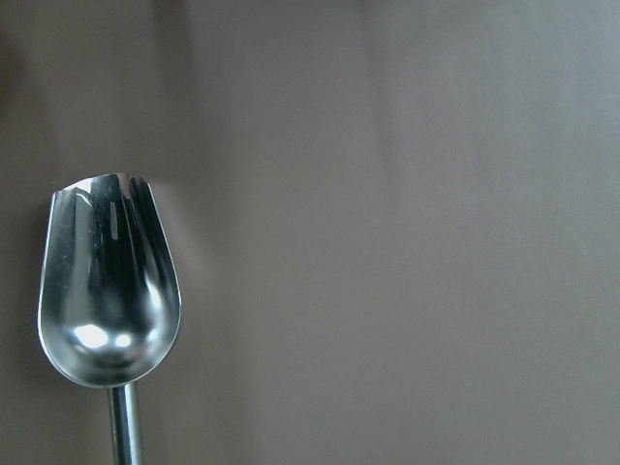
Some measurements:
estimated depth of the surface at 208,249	33.6 cm
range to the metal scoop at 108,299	31.2 cm
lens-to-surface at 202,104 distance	32.9 cm
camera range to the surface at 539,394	34.3 cm
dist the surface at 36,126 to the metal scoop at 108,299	14.0 cm
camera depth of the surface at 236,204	33.4 cm
